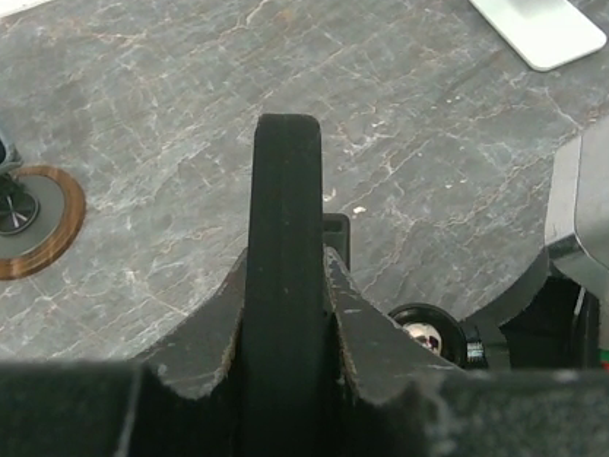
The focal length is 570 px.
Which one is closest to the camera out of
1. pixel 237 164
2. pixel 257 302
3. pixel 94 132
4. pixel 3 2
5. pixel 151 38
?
pixel 257 302

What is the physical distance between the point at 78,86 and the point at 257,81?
0.16m

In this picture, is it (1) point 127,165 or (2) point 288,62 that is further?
(2) point 288,62

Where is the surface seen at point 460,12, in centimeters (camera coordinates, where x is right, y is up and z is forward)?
(13.3, 18.4, 47.6)

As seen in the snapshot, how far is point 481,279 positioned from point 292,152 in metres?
0.28

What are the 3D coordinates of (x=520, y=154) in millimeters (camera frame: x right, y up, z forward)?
(152, 53, 400)

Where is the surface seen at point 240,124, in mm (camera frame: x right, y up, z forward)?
(-50, 81, 442)

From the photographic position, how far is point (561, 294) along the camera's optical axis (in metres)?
0.19

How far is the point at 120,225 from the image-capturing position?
0.41 metres

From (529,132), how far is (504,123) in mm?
18

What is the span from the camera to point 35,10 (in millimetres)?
543

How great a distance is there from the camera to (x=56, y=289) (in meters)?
0.39

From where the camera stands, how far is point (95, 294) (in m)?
0.38

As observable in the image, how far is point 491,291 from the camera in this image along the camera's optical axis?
0.35m

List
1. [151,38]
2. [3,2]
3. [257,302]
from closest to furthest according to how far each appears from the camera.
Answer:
[257,302] < [151,38] < [3,2]

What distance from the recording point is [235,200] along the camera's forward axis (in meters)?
0.41

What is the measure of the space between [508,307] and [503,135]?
0.23 m

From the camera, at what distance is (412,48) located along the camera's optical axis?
461 millimetres

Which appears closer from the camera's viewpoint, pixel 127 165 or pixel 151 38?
pixel 127 165

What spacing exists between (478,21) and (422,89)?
0.297ft

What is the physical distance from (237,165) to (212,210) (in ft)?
0.13

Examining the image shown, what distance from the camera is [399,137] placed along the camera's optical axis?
0.42 metres

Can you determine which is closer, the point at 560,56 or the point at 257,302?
the point at 257,302
